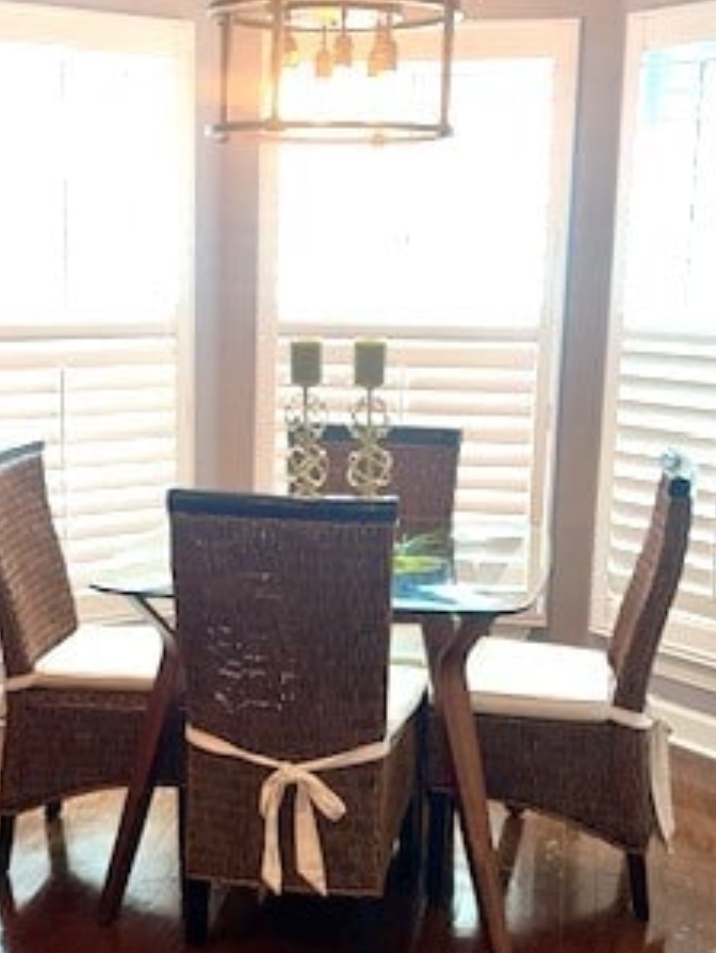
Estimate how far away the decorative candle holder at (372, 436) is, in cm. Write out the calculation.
Endpoints: (375, 388), (366, 497)
Physical size ≈ 27.1 cm
Size in pixels = √((375 - 366)² + (497 - 388)²) = 109 px
Focal length ≈ 1540 px
Distance = focal length × physical size / size in pixels = 1540 × 27.1 / 109 = 382.9 cm
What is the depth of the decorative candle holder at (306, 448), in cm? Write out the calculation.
Endpoints: (310, 387), (304, 497)
Physical size ≈ 26.9 cm
Size in pixels = √((310 - 304)² + (497 - 387)²) = 110 px
Distance = focal length × physical size / size in pixels = 1540 × 26.9 / 110 = 376.6 cm
